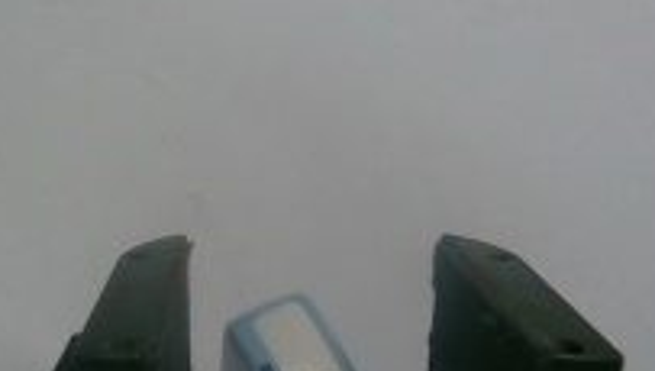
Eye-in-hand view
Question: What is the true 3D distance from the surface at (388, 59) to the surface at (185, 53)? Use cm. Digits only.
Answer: 6.3

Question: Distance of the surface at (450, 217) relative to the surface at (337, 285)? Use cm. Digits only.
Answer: 3.9

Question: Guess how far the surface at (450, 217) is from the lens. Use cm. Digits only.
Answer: 19.5

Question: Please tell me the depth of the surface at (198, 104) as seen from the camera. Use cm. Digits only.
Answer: 20.6

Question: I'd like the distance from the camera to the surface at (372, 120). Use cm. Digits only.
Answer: 21.2

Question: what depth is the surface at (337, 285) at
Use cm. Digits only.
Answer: 17.8

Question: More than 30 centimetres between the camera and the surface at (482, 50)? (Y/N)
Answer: N

